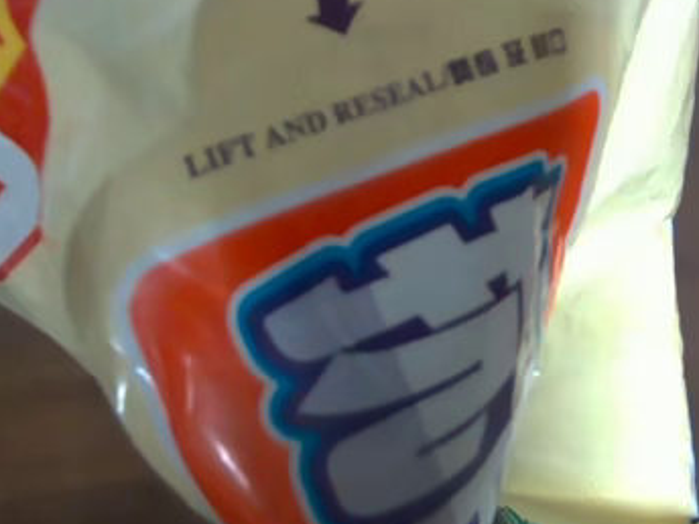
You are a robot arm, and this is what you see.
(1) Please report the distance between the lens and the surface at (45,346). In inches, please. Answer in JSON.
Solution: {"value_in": 11.8}
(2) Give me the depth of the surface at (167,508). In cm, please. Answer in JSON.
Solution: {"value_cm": 25.0}
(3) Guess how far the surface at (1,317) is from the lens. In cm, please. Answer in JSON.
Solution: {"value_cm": 31.7}
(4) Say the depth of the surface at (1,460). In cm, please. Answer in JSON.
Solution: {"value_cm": 29.0}
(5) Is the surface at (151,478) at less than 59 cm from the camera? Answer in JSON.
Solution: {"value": true}
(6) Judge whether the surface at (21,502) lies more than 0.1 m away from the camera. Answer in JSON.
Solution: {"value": true}
